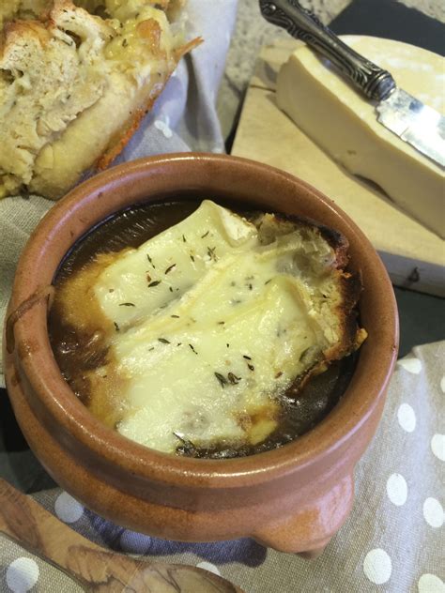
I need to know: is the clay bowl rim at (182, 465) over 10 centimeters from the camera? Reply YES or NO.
YES
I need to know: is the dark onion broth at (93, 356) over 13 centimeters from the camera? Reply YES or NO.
YES
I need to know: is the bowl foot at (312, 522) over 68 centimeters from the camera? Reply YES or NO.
NO
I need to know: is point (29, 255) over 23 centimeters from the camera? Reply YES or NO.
YES
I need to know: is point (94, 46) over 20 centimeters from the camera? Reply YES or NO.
YES
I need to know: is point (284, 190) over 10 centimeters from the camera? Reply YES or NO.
YES
